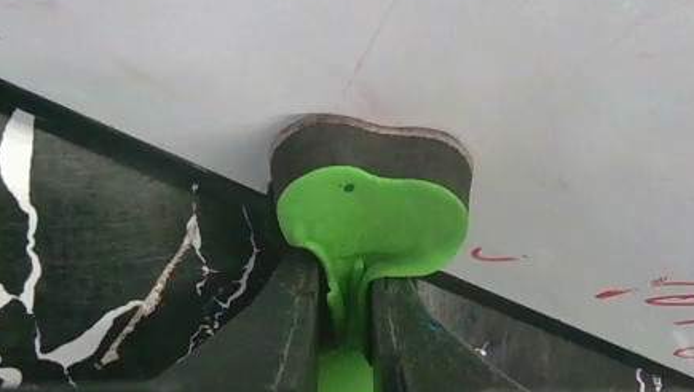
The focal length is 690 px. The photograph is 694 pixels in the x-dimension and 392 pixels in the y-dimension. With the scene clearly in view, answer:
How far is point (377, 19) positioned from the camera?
0.343ft

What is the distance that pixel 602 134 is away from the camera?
12.1 centimetres

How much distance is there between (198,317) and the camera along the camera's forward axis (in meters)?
0.158

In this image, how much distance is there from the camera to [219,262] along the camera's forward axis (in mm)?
159

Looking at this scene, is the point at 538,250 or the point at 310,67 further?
the point at 538,250

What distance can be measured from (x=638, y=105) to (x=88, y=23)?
0.092 metres

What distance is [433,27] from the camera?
10.4 centimetres

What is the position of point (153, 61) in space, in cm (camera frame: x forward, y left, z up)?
(11.8, 3.3, 2.3)

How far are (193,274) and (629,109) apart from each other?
0.098 metres

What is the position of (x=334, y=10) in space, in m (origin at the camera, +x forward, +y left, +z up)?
(0.104, 0.002, 0.028)

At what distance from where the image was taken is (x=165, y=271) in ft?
0.505

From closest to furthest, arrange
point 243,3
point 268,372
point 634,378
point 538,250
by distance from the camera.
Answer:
point 268,372 → point 243,3 → point 538,250 → point 634,378

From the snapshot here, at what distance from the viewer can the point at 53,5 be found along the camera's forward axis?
110 mm

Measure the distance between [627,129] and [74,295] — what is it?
0.115 meters

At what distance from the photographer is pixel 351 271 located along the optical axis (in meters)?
0.128

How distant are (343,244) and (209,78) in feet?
0.123

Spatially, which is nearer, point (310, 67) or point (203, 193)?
point (310, 67)

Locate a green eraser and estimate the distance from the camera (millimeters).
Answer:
(374, 223), 122 millimeters
